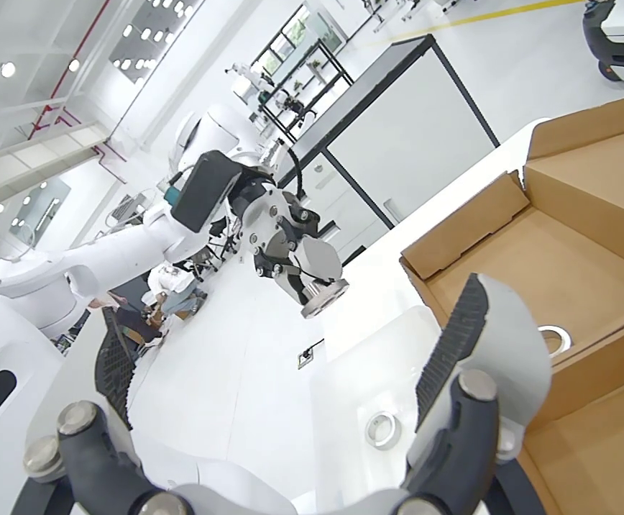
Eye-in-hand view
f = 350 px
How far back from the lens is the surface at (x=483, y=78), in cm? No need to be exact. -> 275 centimetres.
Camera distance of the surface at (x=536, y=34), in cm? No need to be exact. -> 253 centimetres.
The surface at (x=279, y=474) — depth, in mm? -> 1606 millimetres.
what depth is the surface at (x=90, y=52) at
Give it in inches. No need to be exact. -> 212 inches.
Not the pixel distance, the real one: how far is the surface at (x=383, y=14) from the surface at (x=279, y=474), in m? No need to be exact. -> 6.00 metres.
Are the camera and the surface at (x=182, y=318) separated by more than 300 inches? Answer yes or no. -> No.
